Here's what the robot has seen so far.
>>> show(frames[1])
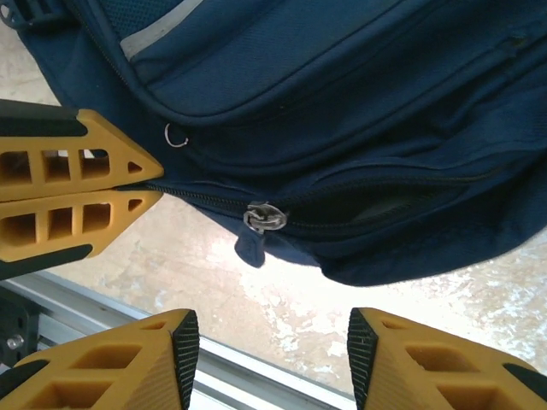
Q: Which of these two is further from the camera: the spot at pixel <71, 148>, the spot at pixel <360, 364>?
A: the spot at pixel <71, 148>
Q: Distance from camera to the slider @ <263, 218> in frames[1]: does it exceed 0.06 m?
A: yes
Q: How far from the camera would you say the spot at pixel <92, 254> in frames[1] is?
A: 0.127 m
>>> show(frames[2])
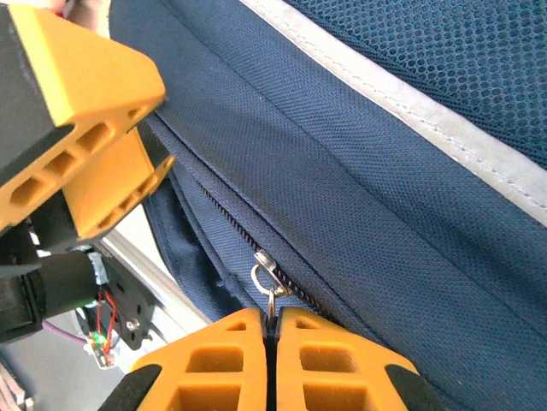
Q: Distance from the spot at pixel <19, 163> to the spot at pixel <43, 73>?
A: 0.022 m
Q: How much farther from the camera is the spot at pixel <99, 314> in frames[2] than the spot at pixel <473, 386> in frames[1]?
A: 0.315 m
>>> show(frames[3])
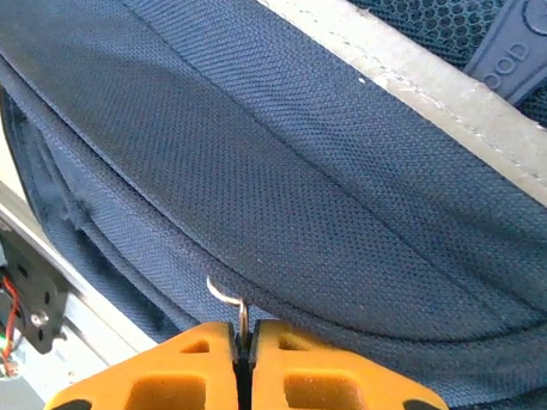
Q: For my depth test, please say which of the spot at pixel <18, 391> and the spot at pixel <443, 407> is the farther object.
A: the spot at pixel <18, 391>
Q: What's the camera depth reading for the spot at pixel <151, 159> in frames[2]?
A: 0.150 m
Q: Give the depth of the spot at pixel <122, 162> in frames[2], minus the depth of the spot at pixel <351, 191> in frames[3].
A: 0.050 m
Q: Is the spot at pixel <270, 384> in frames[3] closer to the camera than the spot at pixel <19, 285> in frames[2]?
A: yes
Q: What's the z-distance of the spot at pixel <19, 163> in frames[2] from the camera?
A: 0.080 m
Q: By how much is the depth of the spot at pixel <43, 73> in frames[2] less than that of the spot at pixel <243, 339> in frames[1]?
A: 0.151 m
